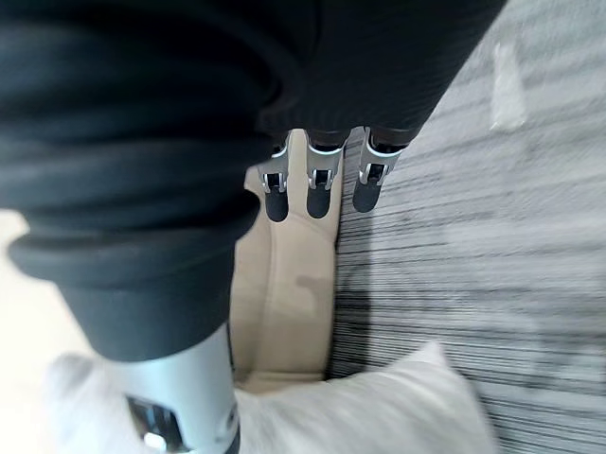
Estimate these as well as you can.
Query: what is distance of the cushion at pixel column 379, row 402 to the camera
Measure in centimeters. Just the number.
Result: 27.1
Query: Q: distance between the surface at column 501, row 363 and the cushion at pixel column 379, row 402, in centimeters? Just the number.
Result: 15.7
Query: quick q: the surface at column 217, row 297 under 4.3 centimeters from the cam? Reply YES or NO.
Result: NO
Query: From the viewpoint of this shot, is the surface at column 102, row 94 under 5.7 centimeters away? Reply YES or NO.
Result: YES
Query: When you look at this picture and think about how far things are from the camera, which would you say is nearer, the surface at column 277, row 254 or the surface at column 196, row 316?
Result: surface at column 196, row 316
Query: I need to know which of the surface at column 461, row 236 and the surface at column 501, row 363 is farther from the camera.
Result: surface at column 461, row 236
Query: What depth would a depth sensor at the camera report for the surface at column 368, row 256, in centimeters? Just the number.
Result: 44.8
